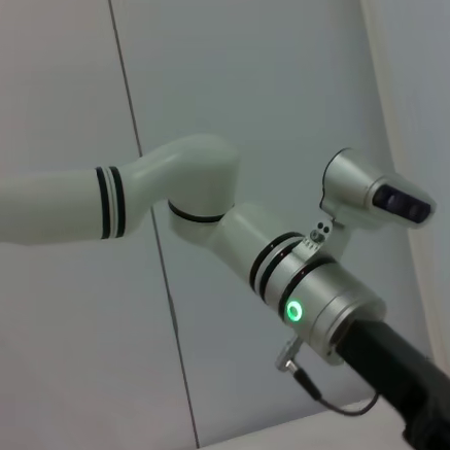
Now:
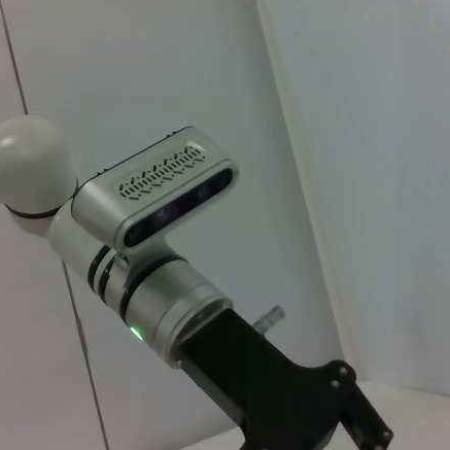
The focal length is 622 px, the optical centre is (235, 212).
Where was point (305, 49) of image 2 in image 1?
[406, 36]
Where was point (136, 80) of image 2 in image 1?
[233, 68]
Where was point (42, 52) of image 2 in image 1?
[145, 40]
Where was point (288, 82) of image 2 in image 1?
[386, 70]
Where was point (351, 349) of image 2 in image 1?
[441, 345]
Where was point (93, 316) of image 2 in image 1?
[184, 297]
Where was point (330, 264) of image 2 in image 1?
[422, 257]
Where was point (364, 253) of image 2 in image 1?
out of view
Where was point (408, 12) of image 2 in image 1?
out of view
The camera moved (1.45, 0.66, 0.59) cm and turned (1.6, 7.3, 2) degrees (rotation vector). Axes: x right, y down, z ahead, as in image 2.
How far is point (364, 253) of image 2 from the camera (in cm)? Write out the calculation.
Match in image 1: out of view, so can't triangulate
Estimated depth ≈ 82.8 cm
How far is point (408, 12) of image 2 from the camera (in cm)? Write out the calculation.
Match in image 1: out of view, so can't triangulate
Estimated depth ≈ 67.8 cm
